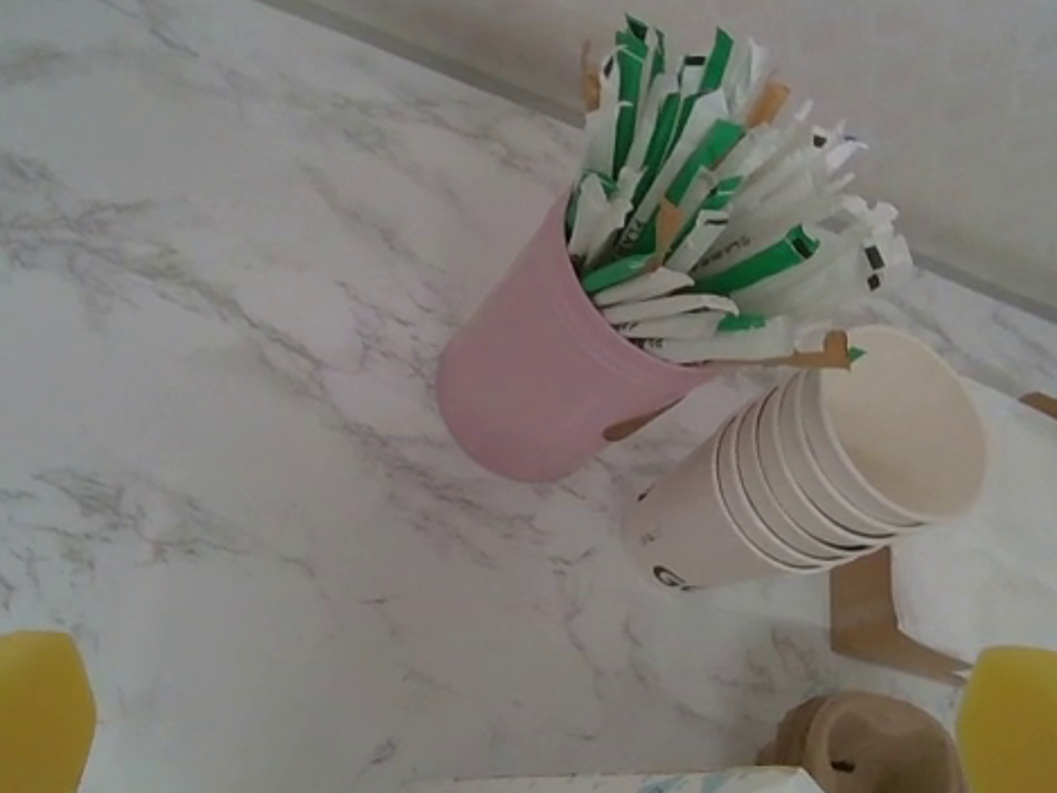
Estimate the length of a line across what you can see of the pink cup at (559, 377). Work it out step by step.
Actual span ≈ 9.3 cm
Edges: (489, 296), (613, 439)
Span in the image = √((613 − 489)² + (439 − 296)²) = 189 px
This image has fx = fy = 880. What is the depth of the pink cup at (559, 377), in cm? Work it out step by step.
Depth = focal length × actual span / span in the image = 880 × 9.3 / 189 = 43.3 cm
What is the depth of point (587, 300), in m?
0.361
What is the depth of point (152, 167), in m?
0.478
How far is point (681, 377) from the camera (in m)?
0.375
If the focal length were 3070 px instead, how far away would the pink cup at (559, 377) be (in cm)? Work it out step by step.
Depth = focal length × actual span / span in the image = 3070 × 9.3 / 189 = 151.1 cm
